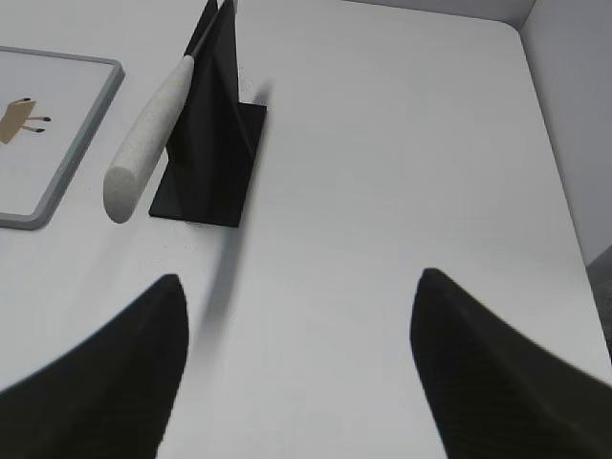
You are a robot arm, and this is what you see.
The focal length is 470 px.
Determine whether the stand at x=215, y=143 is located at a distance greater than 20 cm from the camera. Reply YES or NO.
YES
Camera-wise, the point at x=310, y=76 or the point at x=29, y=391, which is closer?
the point at x=29, y=391
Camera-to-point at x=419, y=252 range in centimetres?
~41.3 cm
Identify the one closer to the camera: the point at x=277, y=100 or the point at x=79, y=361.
the point at x=79, y=361
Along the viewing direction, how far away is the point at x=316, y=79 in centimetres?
~53.8 cm
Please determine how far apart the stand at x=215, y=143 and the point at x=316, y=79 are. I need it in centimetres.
~18.2 cm
